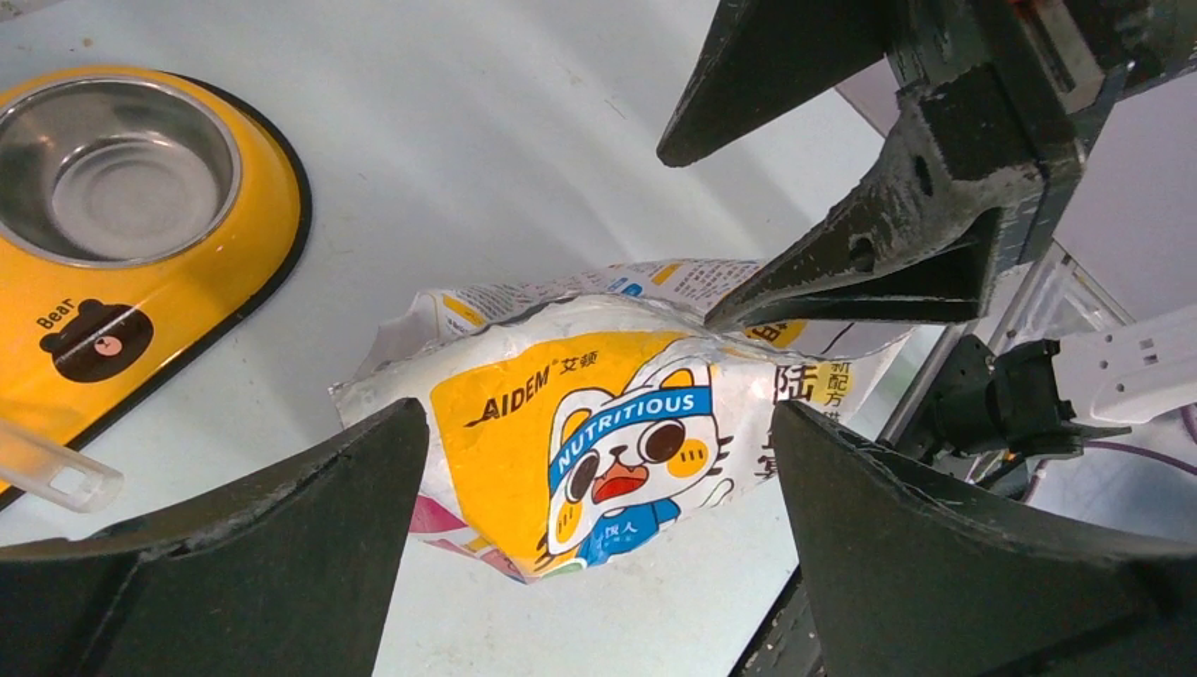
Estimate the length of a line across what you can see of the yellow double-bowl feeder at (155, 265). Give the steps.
Real size ≈ 21.4 cm
Edges: (155, 72), (155, 387)
Apparent size = 387 − 72 = 315 px
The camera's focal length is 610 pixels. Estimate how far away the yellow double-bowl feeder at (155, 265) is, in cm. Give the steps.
Depth = focal length × real size / apparent size = 610 × 21.4 / 315 = 41.4 cm
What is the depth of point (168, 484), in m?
0.375
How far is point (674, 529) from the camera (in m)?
0.468
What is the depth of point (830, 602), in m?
0.112
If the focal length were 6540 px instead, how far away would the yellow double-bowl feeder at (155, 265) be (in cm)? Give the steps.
Depth = focal length × real size / apparent size = 6540 × 21.4 / 315 = 444.3 cm
